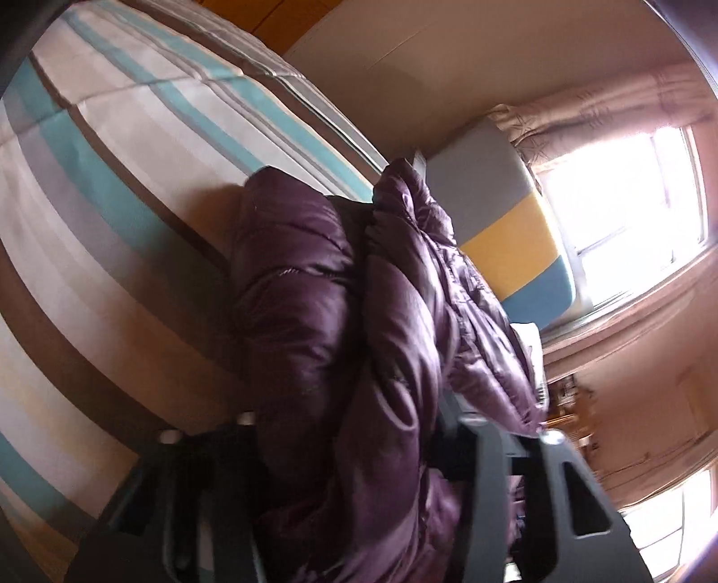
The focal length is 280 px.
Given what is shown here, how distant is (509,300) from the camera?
1.22 metres

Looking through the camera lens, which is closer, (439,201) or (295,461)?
(295,461)

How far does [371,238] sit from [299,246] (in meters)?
0.03

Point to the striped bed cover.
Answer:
(112, 180)

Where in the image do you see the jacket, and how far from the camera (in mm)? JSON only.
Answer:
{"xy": [314, 292], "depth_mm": 86}

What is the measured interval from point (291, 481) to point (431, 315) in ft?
0.24

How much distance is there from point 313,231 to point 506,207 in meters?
1.16

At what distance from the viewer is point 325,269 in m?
0.09

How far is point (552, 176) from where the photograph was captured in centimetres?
112.4

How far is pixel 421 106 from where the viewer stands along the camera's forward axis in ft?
3.51

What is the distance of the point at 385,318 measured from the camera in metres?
0.09

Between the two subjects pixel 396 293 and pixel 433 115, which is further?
pixel 433 115

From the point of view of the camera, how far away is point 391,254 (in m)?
0.10

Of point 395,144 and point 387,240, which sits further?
point 395,144

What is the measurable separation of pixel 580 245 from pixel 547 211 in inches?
22.23

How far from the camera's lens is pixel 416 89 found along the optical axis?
1.02 meters

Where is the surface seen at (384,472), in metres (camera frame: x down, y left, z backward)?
(0.047, -0.007, -0.063)

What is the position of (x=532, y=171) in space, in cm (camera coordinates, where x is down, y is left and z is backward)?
(-59.7, -82.1, -100.7)

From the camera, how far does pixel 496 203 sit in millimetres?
993

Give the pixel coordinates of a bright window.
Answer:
[628,202]
